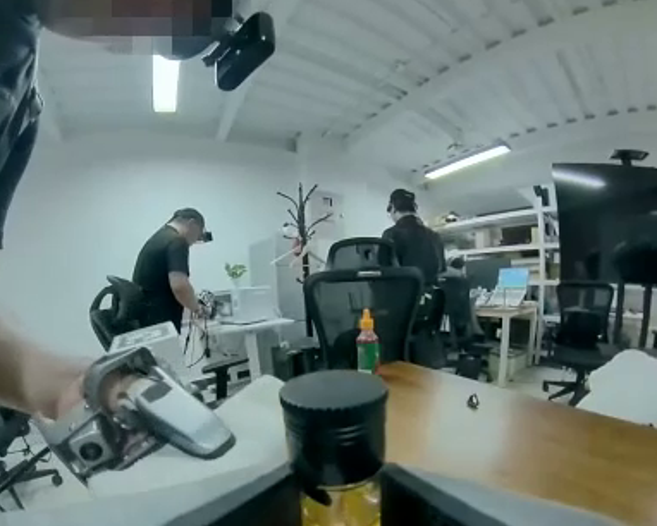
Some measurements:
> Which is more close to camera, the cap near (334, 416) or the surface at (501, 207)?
The cap near (334, 416).
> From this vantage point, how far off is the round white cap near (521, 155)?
Not in this picture.
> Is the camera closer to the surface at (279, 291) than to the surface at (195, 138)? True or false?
True.
